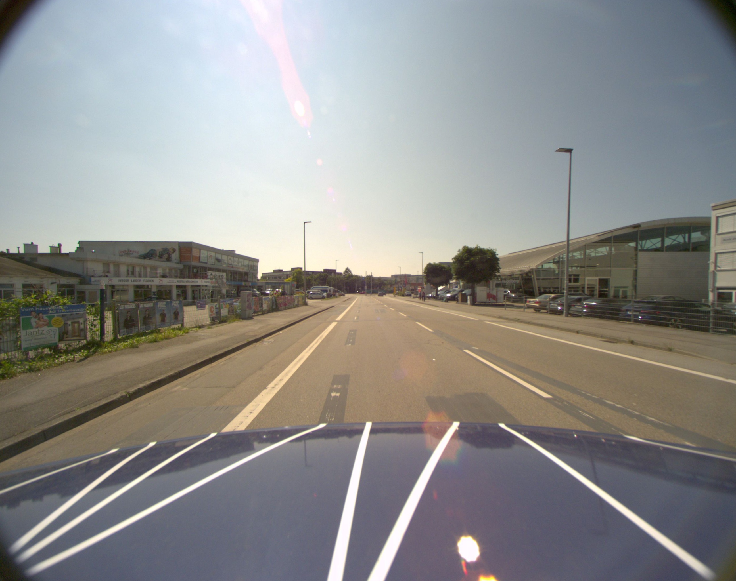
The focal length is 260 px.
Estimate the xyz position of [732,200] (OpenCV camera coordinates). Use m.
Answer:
(29.01, -7.36, 20.64)

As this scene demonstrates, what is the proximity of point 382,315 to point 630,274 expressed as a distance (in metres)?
32.4

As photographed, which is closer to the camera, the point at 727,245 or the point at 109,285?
the point at 727,245

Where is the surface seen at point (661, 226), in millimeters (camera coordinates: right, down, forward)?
(33971, -7754, 30102)

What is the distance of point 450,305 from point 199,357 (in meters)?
26.5

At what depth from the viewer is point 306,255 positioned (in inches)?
1114

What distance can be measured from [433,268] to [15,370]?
41.5m

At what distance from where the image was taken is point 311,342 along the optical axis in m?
8.66

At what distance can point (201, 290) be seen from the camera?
125 ft

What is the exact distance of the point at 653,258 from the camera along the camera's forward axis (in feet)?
99.2

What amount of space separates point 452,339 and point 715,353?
6813 millimetres

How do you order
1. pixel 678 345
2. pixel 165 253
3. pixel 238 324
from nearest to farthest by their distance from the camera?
pixel 678 345, pixel 238 324, pixel 165 253

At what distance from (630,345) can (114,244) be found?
66.7 meters

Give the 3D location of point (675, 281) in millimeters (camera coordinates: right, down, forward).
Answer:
(35786, -1417, 30270)

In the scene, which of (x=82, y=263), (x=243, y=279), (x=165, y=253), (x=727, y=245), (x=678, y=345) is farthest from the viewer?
(x=243, y=279)

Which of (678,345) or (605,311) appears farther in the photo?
(605,311)

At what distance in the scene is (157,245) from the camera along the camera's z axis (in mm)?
46507

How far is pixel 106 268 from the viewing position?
33.7 m

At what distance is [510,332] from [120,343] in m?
13.2

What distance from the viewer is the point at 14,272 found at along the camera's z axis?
1005 inches

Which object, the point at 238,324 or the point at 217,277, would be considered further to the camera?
the point at 217,277

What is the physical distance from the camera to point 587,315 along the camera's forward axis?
1403 cm

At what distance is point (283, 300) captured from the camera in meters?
21.0
